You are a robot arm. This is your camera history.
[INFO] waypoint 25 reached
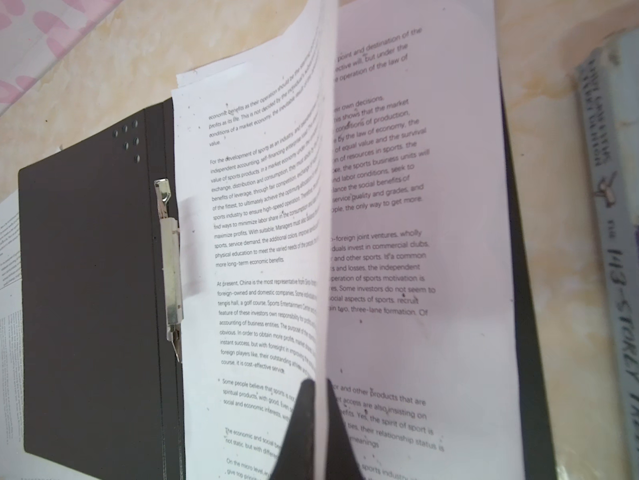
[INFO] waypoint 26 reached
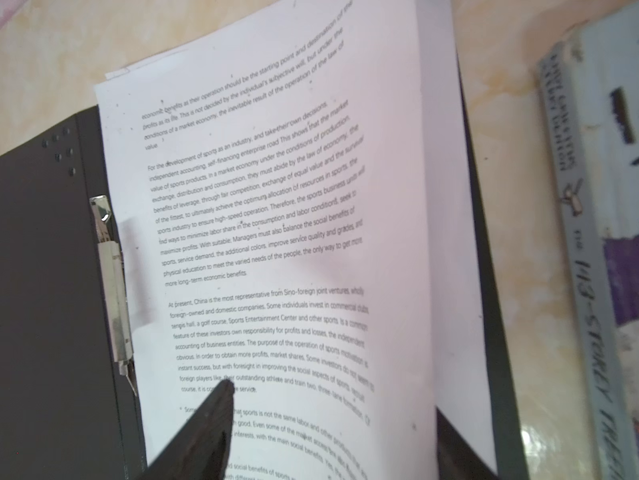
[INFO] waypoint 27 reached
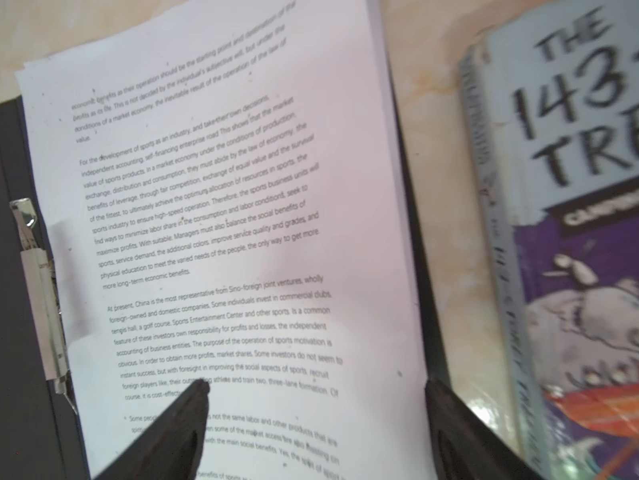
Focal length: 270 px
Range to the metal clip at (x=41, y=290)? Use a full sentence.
The range from the camera to the metal clip at (x=41, y=290) is 14.7 centimeters.

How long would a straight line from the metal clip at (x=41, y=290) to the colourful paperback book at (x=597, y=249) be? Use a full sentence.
The actual distance between the metal clip at (x=41, y=290) and the colourful paperback book at (x=597, y=249) is close to 25.7 centimeters.

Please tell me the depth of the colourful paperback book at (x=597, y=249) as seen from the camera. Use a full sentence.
The colourful paperback book at (x=597, y=249) lies at roughly 9.2 centimeters from the camera.

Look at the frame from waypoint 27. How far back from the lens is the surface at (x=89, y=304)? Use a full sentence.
Seen from the camera, the surface at (x=89, y=304) lies at a depth of 16.5 centimeters.

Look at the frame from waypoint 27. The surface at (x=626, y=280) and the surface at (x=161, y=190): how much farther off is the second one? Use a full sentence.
The difference in camera distance, the surface at (x=161, y=190) minus the surface at (x=626, y=280), is 6.1 centimeters.

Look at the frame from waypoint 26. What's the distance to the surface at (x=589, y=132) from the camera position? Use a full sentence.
In camera coordinates, the surface at (x=589, y=132) has a depth of 9.2 centimeters.

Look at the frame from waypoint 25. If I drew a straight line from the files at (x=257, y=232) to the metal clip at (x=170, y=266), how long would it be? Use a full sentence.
The files at (x=257, y=232) and the metal clip at (x=170, y=266) are 6.4 centimeters apart.

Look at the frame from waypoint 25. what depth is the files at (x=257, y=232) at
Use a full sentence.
From the lens, the files at (x=257, y=232) is about 18.2 centimeters away.

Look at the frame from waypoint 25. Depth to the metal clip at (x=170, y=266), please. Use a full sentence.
The metal clip at (x=170, y=266) lies at roughly 18.2 centimeters from the camera.

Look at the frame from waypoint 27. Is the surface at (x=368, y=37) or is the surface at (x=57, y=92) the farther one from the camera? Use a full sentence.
In terms of distance to the camera, between the surface at (x=368, y=37) and the surface at (x=57, y=92) the larger belongs to the surface at (x=57, y=92).

